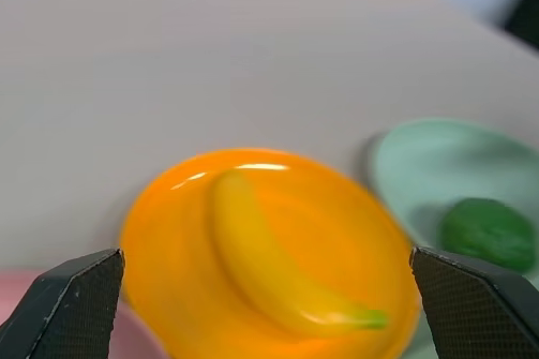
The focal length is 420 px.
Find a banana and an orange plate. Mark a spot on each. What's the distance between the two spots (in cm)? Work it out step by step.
Banana: pixel (305, 307), depth ≈ 24.5 cm
Orange plate: pixel (339, 234), depth ≈ 30.6 cm
Offset in the image plane ≈ 5.4 cm
Depth offset = 30.6 - 24.5 = 6.1 cm
Total distance = √(offset in the image plane² + depth offset²) = √(5.4² + 6.1²) = 8.1 cm
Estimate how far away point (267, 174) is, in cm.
33.1
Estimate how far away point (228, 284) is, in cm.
26.3
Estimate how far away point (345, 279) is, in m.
0.280
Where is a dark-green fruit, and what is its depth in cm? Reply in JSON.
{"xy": [485, 229], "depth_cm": 28.5}
